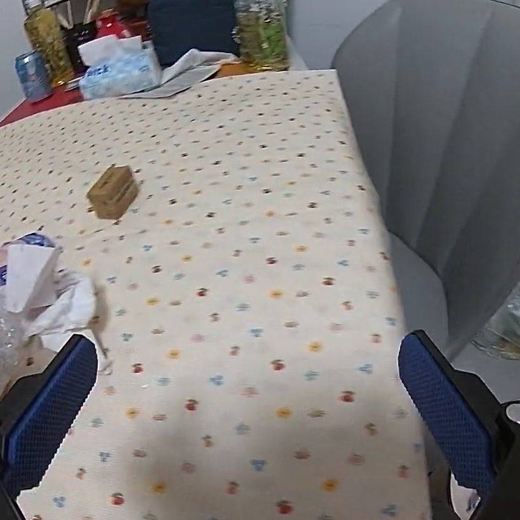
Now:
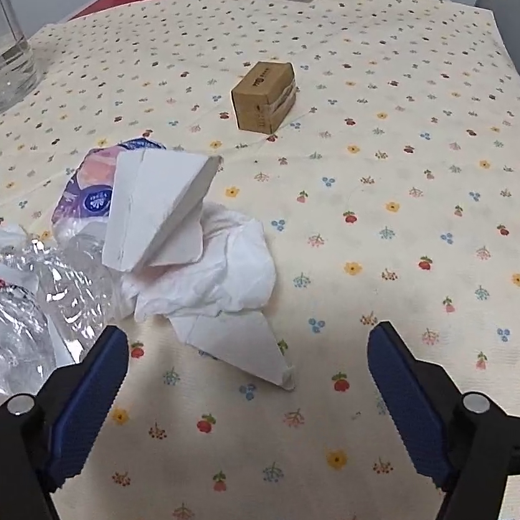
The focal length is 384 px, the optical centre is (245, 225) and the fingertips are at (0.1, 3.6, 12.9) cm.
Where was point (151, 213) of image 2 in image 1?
[28, 280]
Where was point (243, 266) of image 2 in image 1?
[80, 304]
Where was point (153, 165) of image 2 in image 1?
[27, 253]
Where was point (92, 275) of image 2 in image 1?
[2, 316]
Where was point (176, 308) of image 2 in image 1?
[42, 330]
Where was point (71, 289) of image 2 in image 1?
out of view
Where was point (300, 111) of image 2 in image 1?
[140, 199]
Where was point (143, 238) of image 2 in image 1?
[25, 294]
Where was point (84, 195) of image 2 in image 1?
out of view
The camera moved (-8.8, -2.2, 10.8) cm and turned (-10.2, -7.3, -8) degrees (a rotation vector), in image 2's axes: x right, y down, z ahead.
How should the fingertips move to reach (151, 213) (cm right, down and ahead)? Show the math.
Match in image 1: (28, 280)
Lens distortion: too large to triangulate
Estimated depth ≈ 14.1 cm
Right of the camera = (x - centre x) × depth / focal length = (151 - 245) × 14.1 / 384 = -3.5 cm
Down from the camera = (y - centre y) × depth / focal length = (213 - 225) × 14.1 / 384 = -0.4 cm
From the fingertips = (right, down, depth) - fingertips = (-3.5, -0.4, 14.1) - (0.1, 3.6, 12.9) = (-3.6, -4.0, 1.2) cm
Would closing now pinch that exact spot? no
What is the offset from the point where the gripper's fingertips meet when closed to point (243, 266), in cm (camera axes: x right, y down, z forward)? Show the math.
Match in image 1: (80, 304)
Lens distortion: too large to triangulate
Estimated depth ≈ 15.8 cm
Right of the camera = (x - centre x) × depth / focal length = (243 - 245) × 15.8 / 384 = -0.1 cm
Down from the camera = (y - centre y) × depth / focal length = (266 - 225) × 15.8 / 384 = 1.7 cm
From the fingertips = (right, down, depth) - fingertips = (-0.1, 1.7, 15.8) - (0.1, 3.6, 12.9) = (-0.2, -1.9, 2.9) cm
Would closing now pinch that exact spot? no
